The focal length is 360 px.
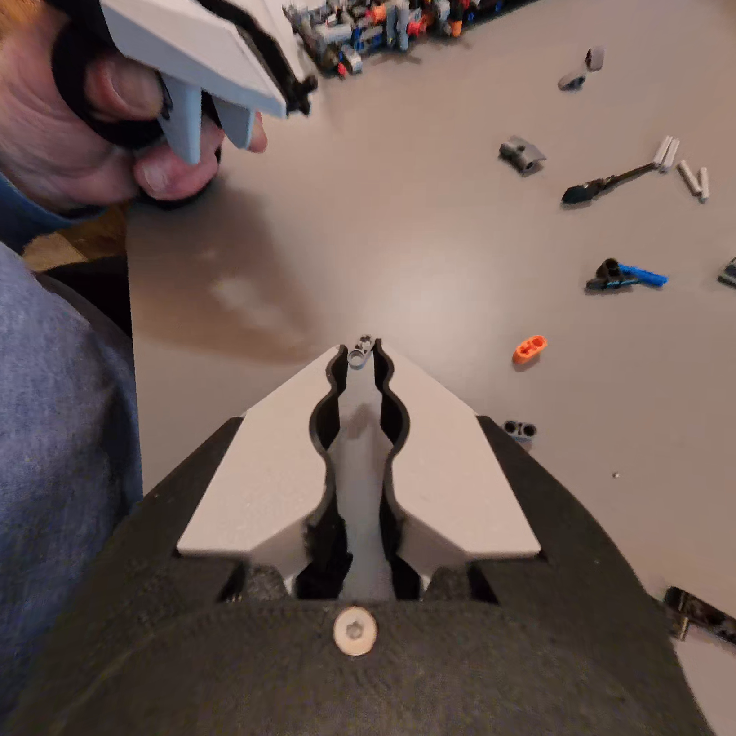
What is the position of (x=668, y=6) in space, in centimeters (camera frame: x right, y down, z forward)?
(22.2, -26.7, 28.3)

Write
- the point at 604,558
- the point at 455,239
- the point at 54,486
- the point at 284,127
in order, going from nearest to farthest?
the point at 604,558 → the point at 54,486 → the point at 455,239 → the point at 284,127

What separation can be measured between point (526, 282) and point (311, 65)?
0.823 ft

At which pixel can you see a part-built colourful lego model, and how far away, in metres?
[400, 1], 0.267 metres

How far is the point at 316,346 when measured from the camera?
0.642ft

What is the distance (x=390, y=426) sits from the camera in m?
0.108

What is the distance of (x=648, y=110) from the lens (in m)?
0.243

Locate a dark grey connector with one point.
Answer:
[519,429]

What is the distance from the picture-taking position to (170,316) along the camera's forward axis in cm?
21.1

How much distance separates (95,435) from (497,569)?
0.191 metres

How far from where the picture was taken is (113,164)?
8.28 inches

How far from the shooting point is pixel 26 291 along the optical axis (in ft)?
0.572

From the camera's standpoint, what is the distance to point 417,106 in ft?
0.868

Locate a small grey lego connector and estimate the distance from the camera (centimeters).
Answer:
(359, 352), 18.8 centimeters

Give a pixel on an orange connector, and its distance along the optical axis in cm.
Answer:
[529, 349], 17.7 cm

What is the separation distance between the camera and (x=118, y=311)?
0.315 meters

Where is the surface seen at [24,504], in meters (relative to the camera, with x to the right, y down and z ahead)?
(-0.133, 0.053, 0.136)

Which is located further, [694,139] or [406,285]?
[694,139]

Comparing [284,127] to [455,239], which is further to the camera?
[284,127]

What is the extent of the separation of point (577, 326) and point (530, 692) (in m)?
0.179

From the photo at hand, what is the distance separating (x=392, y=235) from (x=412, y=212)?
0.021m
